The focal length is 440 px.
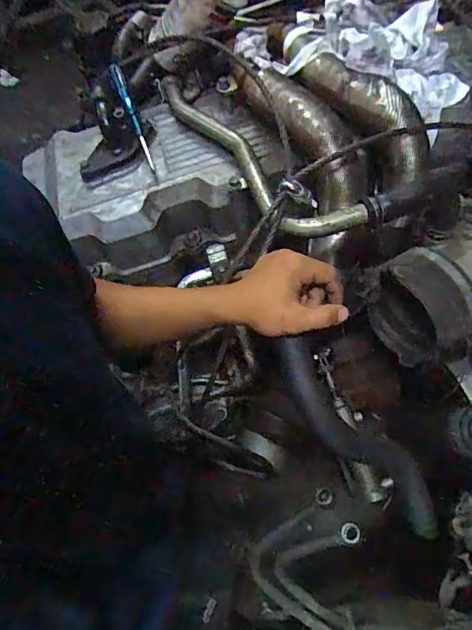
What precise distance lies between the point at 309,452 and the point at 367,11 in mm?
729

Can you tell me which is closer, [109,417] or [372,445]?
[109,417]

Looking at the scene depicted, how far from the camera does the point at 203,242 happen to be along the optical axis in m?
0.680

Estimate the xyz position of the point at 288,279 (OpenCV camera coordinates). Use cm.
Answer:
(5.1, -3.4, 42.6)

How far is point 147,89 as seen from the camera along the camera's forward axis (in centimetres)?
77.6

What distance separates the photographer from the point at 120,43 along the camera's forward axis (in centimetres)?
79.7

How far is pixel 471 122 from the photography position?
620 mm

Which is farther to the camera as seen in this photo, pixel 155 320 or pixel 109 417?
pixel 109 417

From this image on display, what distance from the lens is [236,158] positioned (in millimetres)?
613

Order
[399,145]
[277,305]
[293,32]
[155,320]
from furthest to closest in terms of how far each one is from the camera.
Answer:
1. [293,32]
2. [399,145]
3. [155,320]
4. [277,305]

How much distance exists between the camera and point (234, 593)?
1.834 ft

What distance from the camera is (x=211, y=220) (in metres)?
0.661

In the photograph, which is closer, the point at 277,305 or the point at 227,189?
the point at 277,305

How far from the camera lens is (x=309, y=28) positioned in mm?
688

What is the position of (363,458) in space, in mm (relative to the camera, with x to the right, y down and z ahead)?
(213, 240, 741)

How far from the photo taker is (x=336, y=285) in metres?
0.432

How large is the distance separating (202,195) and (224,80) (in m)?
0.179

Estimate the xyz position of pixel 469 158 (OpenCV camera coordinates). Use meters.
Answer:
(0.357, -0.240, 0.677)

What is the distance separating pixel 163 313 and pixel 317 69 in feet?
1.372

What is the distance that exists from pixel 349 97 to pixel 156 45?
361 millimetres

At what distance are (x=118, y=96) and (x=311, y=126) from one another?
0.319 metres

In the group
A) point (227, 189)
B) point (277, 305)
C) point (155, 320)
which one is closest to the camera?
point (277, 305)

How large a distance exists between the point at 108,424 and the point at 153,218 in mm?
305
